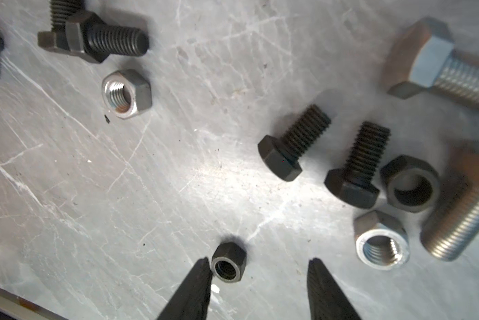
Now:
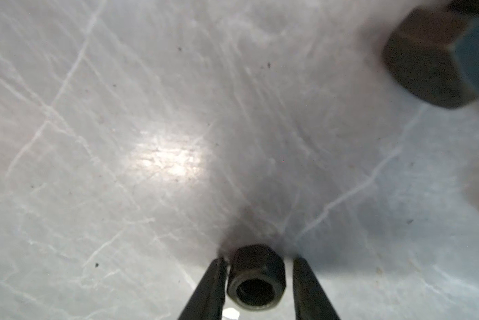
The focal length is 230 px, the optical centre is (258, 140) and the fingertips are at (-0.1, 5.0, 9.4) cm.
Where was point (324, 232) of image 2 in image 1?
[259, 240]
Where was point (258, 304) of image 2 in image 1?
[228, 278]
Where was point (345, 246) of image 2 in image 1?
[273, 251]
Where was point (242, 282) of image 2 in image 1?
[218, 261]
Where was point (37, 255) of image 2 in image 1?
[117, 235]
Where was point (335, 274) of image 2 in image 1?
[271, 270]
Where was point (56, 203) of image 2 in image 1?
[127, 207]
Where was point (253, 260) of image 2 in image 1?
[223, 250]
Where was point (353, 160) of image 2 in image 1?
[268, 200]
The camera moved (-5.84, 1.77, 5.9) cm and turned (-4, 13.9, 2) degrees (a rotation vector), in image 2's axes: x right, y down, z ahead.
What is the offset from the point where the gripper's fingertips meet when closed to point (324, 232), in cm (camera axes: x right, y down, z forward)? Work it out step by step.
Same point in image 1: (259, 240)
Lens distortion: small
With the camera's turn undone = (259, 240) rotated by (4, -13.9, -2) degrees = (206, 225)
Shift in x = 206 - 324 = -118 px
Pixels from centre = 206 - 258 = -52 px
Depth = (focal length * move right - pixels from centre * move ahead) / shift = (230 * (-5.84) - (-52) * 5.9) / (-118) = (-1343.2 - (-306.8)) / (-118) = -1036.4 / (-118) = 8.8 cm
Right of the camera ≈ 2.5 cm
Down from the camera ≈ 3.3 cm
From the fingertips = (right, down, depth) - fingertips = (2.5, 3.3, 8.8) - (-0.1, 5.0, 9.4) = (2.6, -1.7, -0.6) cm
Would closing now pinch that exact spot? no
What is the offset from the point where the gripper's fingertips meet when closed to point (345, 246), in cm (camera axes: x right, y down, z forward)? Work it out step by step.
Same point in image 1: (273, 251)
Lens distortion: small
With the camera's turn undone = (273, 251) rotated by (4, -13.9, -2) degrees = (221, 233)
Shift in x = 221 - 345 = -124 px
Pixels from centre = 221 - 258 = -37 px
Depth = (focal length * move right - pixels from centre * move ahead) / shift = (230 * (-5.84) - (-37) * 5.9) / (-124) = (-1343.2 - (-218.3)) / (-124) = -1124.9 / (-124) = 9.1 cm
Right of the camera ≈ 3.4 cm
Down from the camera ≈ 3.9 cm
From the fingertips = (right, down, depth) - fingertips = (3.4, 3.9, 9.1) - (-0.1, 5.0, 9.4) = (3.5, -1.1, -0.3) cm
Would closing now pinch that exact spot? maybe
